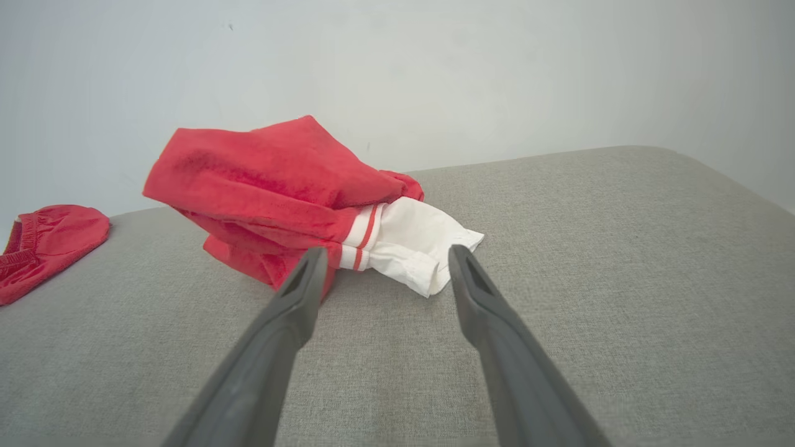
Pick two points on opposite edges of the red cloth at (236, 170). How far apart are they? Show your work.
True size ≈ 12.0 cm
Opposite edges: (175, 133), (345, 237)
Apparent size = sqrt((345 - 175)^2 + (237 - 133)^2) = 199 px
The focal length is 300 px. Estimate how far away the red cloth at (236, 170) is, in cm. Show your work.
Distance from the camera = focal length * true size / apparent size = 300 * 12.0 / 199 = 18.1 cm
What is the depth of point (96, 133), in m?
0.636
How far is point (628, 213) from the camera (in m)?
0.291
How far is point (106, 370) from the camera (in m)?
0.240
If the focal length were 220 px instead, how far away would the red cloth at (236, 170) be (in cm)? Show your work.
Distance from the camera = focal length * true size / apparent size = 220 * 12.0 / 199 = 13.3 cm
